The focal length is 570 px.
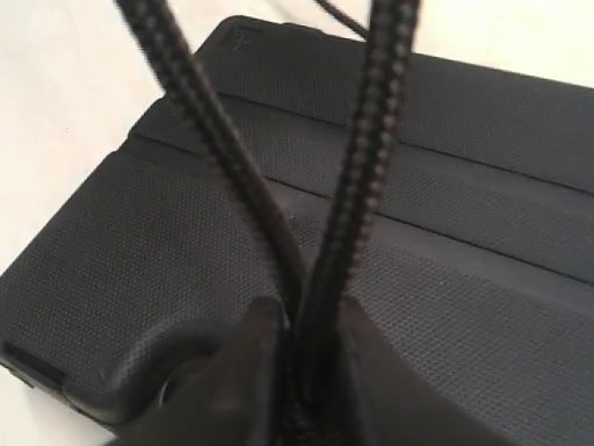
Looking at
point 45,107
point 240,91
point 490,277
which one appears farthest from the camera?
point 45,107

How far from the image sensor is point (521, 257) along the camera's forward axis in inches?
8.26

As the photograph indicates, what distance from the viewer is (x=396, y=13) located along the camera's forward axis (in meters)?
0.07

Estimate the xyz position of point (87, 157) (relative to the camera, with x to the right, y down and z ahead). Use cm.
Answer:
(-12.9, -4.1, 35.2)

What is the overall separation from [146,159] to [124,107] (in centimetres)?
12.9

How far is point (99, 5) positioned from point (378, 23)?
428 millimetres

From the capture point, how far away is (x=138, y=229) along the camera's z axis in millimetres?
239

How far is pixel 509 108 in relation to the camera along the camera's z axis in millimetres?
250

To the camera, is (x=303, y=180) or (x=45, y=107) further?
(x=45, y=107)

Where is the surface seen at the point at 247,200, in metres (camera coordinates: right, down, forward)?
(-0.008, -0.004, 0.096)

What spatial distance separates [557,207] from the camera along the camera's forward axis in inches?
8.63

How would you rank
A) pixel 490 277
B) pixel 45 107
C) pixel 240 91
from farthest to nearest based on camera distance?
pixel 45 107, pixel 240 91, pixel 490 277

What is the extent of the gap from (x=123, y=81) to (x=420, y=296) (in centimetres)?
27.3

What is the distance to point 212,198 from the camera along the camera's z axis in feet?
0.80

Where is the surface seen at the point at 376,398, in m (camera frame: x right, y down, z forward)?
(0.011, 0.024, 0.078)

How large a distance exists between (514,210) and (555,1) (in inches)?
9.46

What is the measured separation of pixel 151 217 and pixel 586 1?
0.33 metres

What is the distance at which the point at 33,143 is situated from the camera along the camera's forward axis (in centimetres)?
36.5

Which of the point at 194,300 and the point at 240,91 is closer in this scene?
the point at 194,300

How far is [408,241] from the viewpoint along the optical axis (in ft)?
0.72

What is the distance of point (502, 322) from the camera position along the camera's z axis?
19.7cm

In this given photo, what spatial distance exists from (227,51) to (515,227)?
0.17m

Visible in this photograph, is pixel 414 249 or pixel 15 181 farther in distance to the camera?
pixel 15 181
